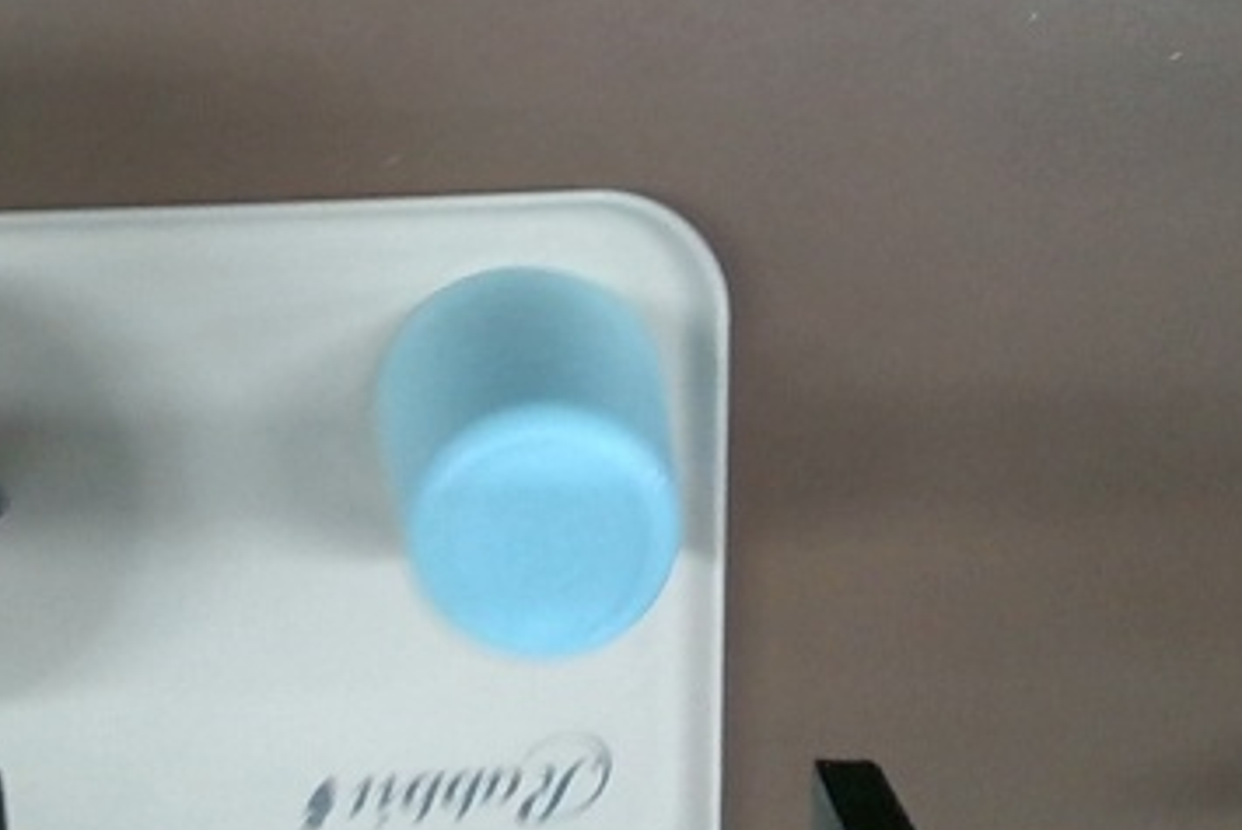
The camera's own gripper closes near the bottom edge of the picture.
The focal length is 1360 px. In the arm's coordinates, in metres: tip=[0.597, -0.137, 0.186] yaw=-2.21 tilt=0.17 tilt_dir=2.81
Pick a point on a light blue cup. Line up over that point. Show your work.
Light blue cup: pixel (526, 393)
Going straight down, the gripper lands at: (419, 452)
Error right in the picture ≈ 0.022 m
Error up in the picture ≈ 0.011 m
Picture right, in the arm's axes = (cos(yaw), sin(yaw)) = (cos(-2.21), sin(-2.21)) = (-0.597, -0.803)
Picture up, in the arm's axes = (-sin(yaw), cos(yaw)) = (0.803, -0.597)
Move = error right * picture right + error up * picture up = 0.022 * (-0.597, -0.803) + 0.011 * (0.803, -0.597) = (-0.004, -0.024) m
New position = tip + move = (0.597, -0.137) + (-0.004, -0.024) = (0.593, -0.161) m
Distance to move = sqrt((-0.004)^2 + (-0.024)^2) = 0.024 m
Lined up before moving (within 0.02 m)? 0.024 >= 0.02, so no
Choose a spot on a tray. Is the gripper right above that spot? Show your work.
Tray: pixel (274, 779)
Going straight down, the gripper lands at: (419, 452)
Error right in the picture ≈ -0.044 m
Error up in the picture ≈ -0.126 m
Picture right, in the arm's axes = (cos(yaw), sin(yaw)) = (cos(-2.21), sin(-2.21)) = (-0.597, -0.803)
Picture up, in the arm's axes = (-sin(yaw), cos(yaw)) = (0.803, -0.597)
Move = error right * picture right + error up * picture up = -0.044 * (-0.597, -0.803) + (-0.126) * (0.803, -0.597) = (-0.075, 0.111) m
New position = tip + move = (0.597, -0.137) + (-0.075, 0.111) = (0.522, -0.026) m
Distance to move = sqrt((-0.075)^2 + 0.111^2) = 0.134 m
Lined up (within 0.02 m)? 0.134 >= 0.02, so no
